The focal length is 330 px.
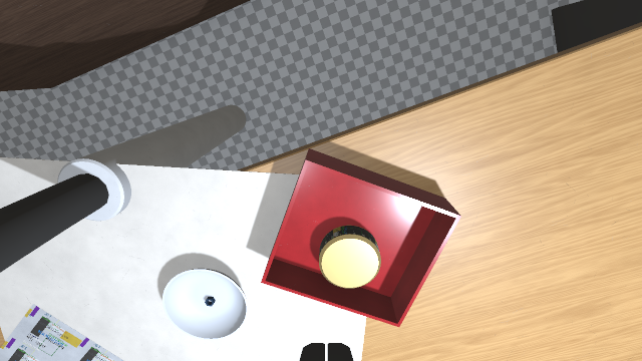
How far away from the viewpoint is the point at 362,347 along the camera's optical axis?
54.1 cm

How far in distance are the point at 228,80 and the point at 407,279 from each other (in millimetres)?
850

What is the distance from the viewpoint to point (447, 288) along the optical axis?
0.501m

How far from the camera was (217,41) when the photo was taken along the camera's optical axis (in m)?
1.015

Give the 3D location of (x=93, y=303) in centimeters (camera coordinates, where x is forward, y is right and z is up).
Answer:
(52.8, -36.3, -19.6)

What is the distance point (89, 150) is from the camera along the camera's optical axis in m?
1.139

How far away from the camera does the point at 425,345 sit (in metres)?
0.537

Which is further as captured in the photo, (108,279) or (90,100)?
(90,100)

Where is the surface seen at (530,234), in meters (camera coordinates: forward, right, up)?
(0.468, 0.296, -0.076)

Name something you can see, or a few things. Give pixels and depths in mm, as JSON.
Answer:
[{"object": "can", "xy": [349, 257], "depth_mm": 444}, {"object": "bowl", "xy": [195, 309], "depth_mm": 519}, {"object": "bin", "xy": [371, 211], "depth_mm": 460}]

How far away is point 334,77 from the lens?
1.039 metres

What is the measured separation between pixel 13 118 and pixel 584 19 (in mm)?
1745

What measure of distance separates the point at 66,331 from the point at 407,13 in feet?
3.583

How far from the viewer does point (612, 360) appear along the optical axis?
536 millimetres

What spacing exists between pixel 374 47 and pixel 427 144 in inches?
26.73

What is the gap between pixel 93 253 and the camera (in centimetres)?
49.8

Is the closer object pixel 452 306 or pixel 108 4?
pixel 452 306

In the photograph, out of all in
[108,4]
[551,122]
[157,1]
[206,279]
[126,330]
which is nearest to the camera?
[551,122]
